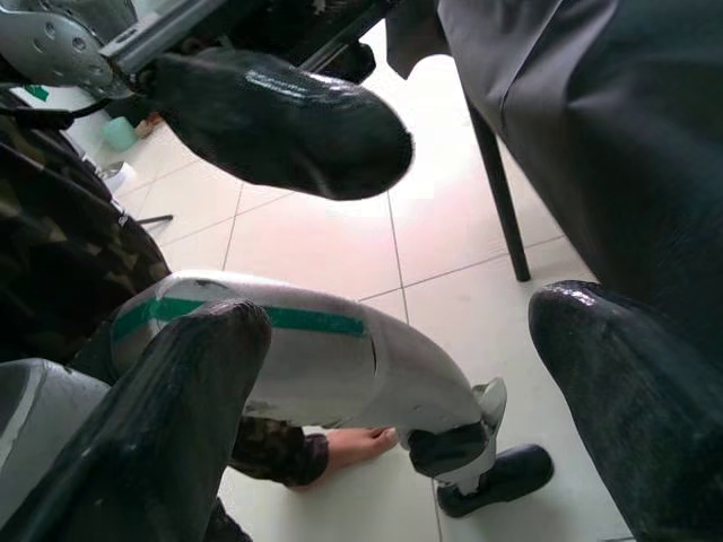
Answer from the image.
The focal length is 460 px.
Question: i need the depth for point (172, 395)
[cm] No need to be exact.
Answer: Roughly 6 cm.

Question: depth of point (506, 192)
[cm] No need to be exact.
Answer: Estimated at 72 cm.

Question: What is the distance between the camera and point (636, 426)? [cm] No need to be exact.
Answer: Around 7 cm.

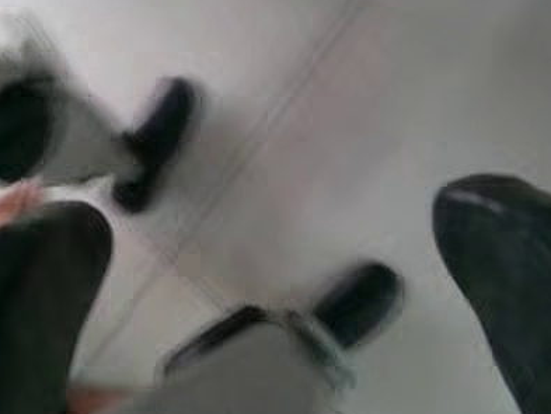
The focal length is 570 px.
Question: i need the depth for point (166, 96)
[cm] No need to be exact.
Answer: Roughly 72 cm.

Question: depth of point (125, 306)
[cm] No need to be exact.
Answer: Estimated at 73 cm.

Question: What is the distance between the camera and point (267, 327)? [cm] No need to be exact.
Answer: Around 31 cm.

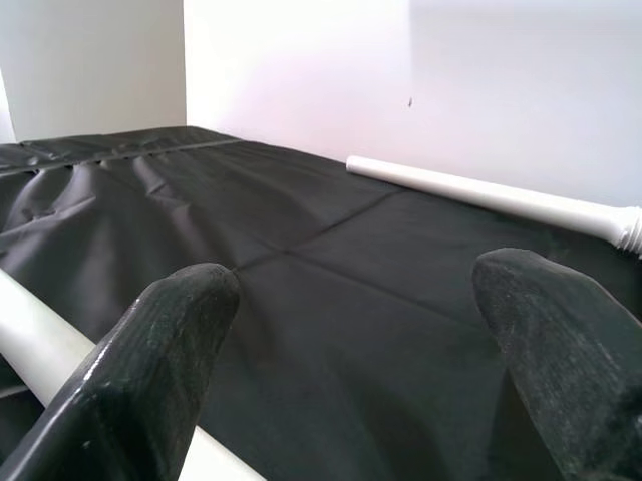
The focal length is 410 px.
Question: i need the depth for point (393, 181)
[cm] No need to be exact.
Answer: Roughly 64 cm.

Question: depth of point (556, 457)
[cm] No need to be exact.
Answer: Estimated at 7 cm.

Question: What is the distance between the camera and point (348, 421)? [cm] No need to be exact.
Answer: Around 21 cm.

